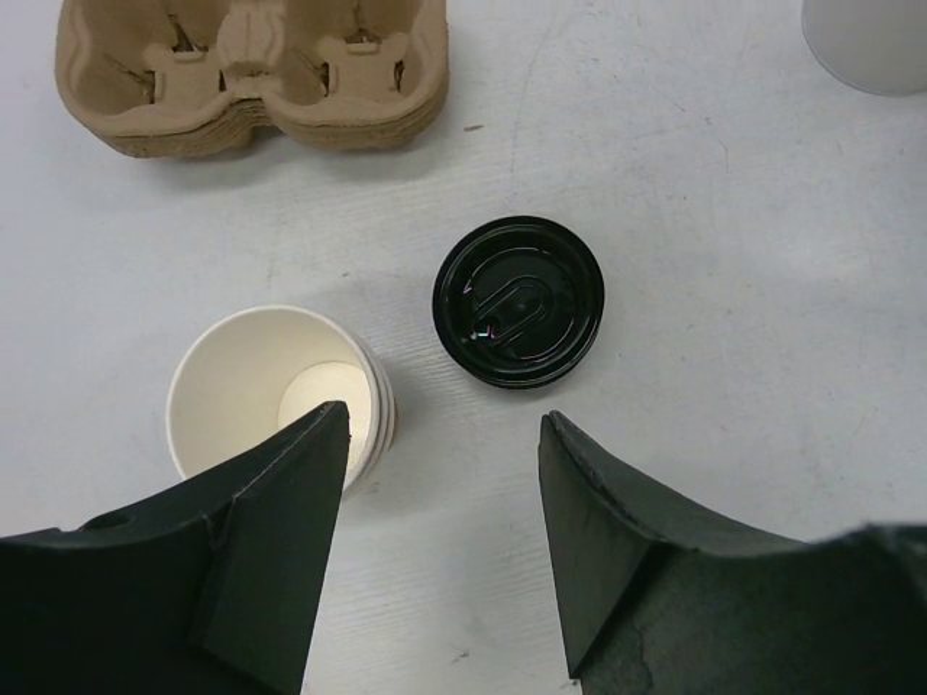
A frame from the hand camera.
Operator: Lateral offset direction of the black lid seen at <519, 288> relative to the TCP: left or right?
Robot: right
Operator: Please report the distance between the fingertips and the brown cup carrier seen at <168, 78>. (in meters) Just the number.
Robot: 0.32
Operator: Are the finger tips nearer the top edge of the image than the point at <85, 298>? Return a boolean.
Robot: false
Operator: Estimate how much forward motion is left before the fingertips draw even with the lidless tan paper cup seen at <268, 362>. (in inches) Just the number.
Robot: 4
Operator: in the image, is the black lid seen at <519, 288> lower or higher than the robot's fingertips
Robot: higher
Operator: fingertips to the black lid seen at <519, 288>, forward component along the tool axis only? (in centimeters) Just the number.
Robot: 14
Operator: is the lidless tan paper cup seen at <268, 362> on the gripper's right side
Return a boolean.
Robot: false
